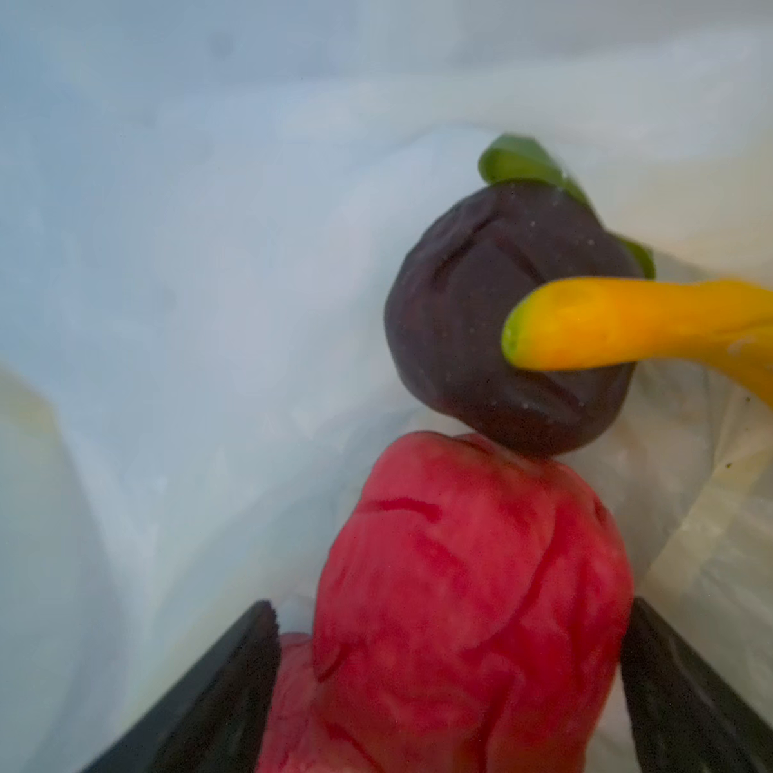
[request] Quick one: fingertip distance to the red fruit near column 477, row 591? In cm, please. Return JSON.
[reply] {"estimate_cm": 2.9}
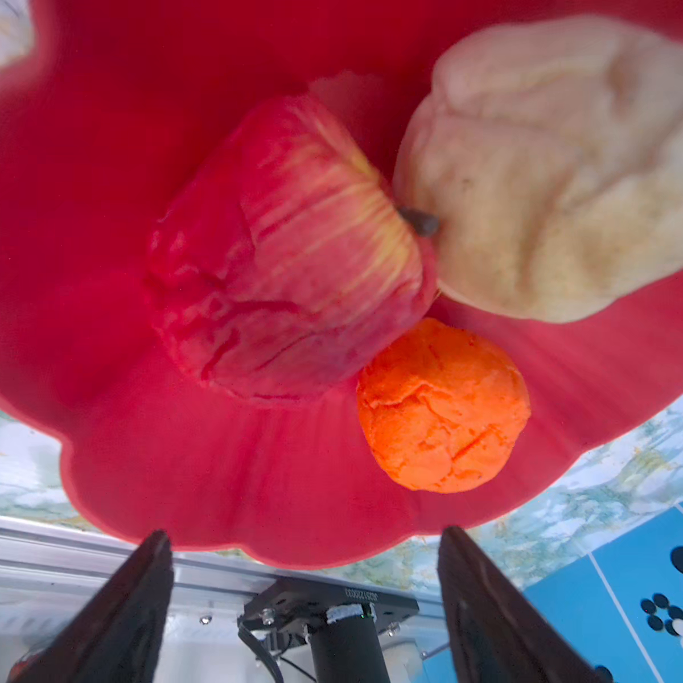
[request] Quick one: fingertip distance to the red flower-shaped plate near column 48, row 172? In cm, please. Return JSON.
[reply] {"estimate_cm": 9.8}
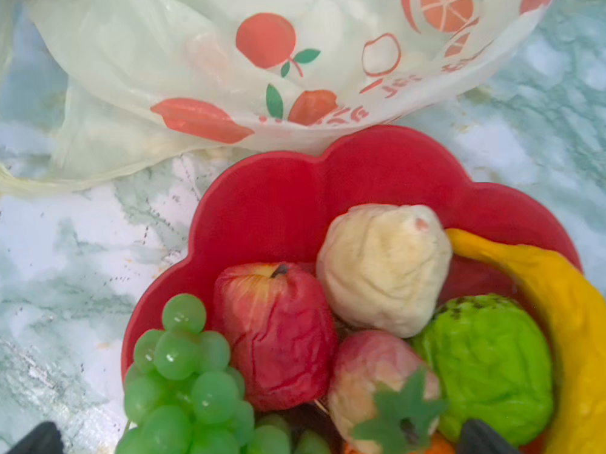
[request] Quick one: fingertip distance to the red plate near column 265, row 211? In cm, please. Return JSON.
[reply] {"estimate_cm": 15.5}
